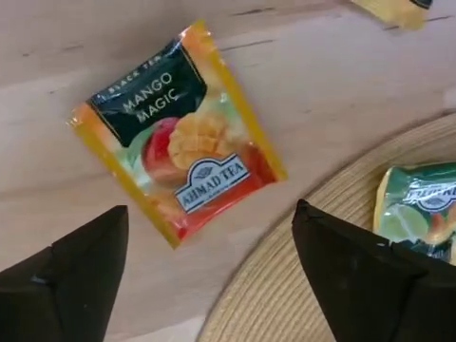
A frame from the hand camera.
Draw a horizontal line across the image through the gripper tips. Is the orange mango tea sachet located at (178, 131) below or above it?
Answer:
above
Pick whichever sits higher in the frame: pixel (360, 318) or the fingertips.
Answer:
the fingertips
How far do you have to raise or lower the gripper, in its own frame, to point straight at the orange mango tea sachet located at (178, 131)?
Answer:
up: 2.4 cm
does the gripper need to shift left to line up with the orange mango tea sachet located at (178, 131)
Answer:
yep
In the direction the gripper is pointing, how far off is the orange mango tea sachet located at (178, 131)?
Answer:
3.2 cm
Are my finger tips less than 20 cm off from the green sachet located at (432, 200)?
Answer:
yep
